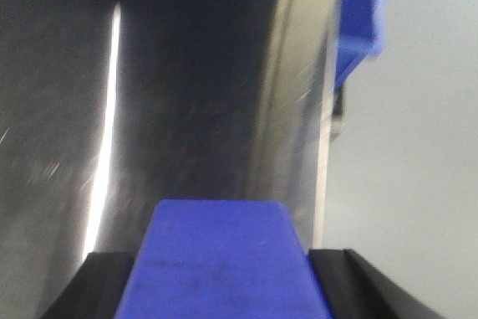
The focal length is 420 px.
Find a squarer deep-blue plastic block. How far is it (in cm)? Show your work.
Location: (223, 303)
Opposite edges: (124, 290), (319, 290)
Apparent size = 319 − 124 = 195 px
Real size ≈ 4.2 cm
Distance from the camera = focal length × real size ÷ apparent size = 420 × 4.2 ÷ 195 = 9.0 cm
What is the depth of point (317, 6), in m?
0.316
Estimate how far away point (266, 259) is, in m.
0.102
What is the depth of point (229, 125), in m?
0.293
